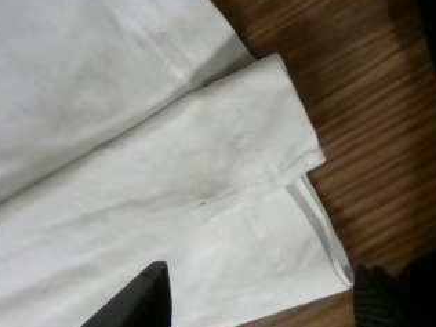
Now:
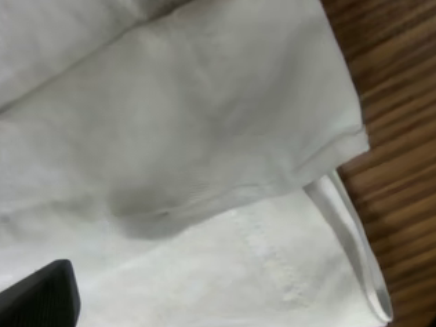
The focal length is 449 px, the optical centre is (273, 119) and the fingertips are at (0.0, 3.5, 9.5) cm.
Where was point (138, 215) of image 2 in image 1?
[184, 206]
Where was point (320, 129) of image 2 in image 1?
[294, 148]
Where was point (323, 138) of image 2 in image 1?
[296, 154]
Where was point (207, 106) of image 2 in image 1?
[229, 136]
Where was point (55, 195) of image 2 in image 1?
[132, 195]
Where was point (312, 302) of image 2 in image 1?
[296, 273]
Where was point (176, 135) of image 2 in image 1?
[209, 154]
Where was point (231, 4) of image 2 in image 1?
[242, 81]
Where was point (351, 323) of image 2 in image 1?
[324, 288]
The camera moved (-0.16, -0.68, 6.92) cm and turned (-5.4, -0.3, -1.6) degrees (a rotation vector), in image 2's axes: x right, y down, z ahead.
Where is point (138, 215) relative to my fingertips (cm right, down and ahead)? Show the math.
In image 1: (184, 206)
Lens distortion: small
Without the rotation = (184, 206) rotated by (5.4, 0.3, 1.6) degrees = (186, 160)
Shift in y = 160 − 215 = -55 px
Pixels from centre = 160 − 119 = 41 px
Depth = (focal length × move down − pixels from centre × move ahead) / shift = (449 × (-0.68) − 41 × 6.92) / (-55) = (-305.32 − 283.72) / (-55) = -589.04 / (-55) = 10.7 cm
Right of the camera = (x − centre x) × depth / focal length = (138 − 273) × 10.7 / 449 = -3.2 cm
Down from the camera = (y − centre y) × depth / focal length = (215 − 119) × 10.7 / 449 = 2.3 cm
Offset = (right, down, depth) − fingertips = (-3.2, 2.3, 10.7) − (0.0, 3.5, 9.5) = (-3.2, -1.2, 1.2) cm
Between the fingers? no
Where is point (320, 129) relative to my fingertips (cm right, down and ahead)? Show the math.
In image 1: (294, 148)
Lens distortion: small
Without the rotation = (294, 148) rotated by (5.4, 0.3, 1.6) degrees = (296, 106)
Shift in x = 296 − 320 = -24 px
Pixels from centre = 296 − 273 = 23 px
Depth = (focal length × move right − pixels from centre × move ahead) / shift = (449 × (-0.16) − 23 × 6.92) / (-24) = (-71.84 − 159.16) / (-24) = -231 / (-24) = 9.6 cm
Right of the camera = (x − centre x) × depth / focal length = (320 − 273) × 9.6 / 449 = 1.0 cm
Down from the camera = (y − centre y) × depth / focal length = (129 − 119) × 9.6 / 449 = 0.2 cm
Offset = (right, down, depth) − fingertips = (1.0, 0.2, 9.6) − (0.0, 3.5, 9.5) = (1.0, -3.3, 0.1) cm
Between the fingers? no
